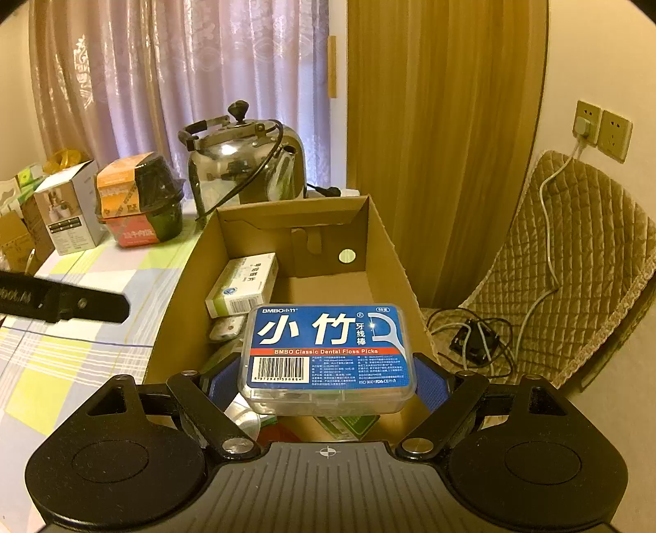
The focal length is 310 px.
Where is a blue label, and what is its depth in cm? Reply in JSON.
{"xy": [313, 347], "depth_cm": 12.4}
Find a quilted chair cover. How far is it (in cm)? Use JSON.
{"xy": [577, 310], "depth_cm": 44.2}
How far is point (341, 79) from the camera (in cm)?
72.1
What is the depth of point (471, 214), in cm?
76.8
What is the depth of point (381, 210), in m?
0.76
